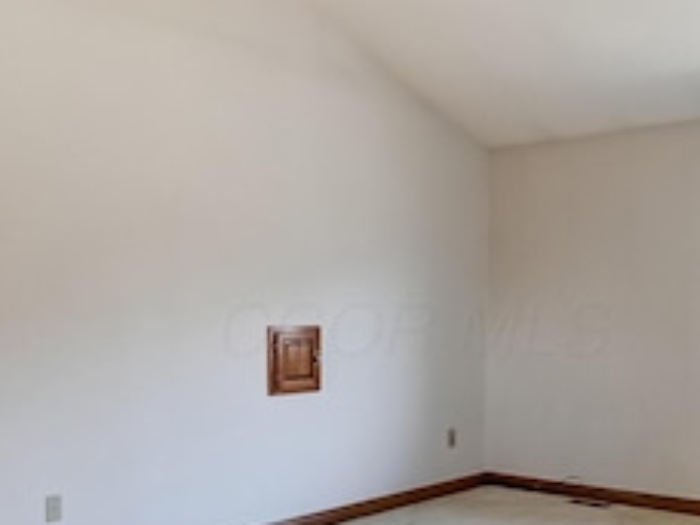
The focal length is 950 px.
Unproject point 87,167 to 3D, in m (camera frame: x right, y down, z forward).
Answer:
(-1.16, -0.41, 4.37)

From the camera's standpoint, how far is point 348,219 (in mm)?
5595

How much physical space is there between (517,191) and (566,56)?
142 cm

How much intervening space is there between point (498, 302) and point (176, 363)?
271 cm

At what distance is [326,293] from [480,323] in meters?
1.56

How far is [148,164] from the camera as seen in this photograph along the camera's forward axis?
15.1 feet

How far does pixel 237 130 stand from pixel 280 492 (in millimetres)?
1945

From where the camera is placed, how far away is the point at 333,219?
551 cm

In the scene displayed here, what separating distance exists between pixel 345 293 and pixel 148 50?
5.77 ft

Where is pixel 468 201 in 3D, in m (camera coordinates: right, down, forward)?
(0.83, -0.41, 6.48)

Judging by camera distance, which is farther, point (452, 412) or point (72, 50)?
point (452, 412)

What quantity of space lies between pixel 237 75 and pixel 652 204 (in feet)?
8.67

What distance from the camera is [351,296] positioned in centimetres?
560

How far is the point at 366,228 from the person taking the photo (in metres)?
5.71

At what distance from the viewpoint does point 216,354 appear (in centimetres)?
484

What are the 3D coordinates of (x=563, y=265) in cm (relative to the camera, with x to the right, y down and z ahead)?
(143, 3, 623)

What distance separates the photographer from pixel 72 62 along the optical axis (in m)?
4.35

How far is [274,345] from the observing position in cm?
511

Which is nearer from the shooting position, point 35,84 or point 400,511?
point 35,84

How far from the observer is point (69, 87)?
4328 millimetres
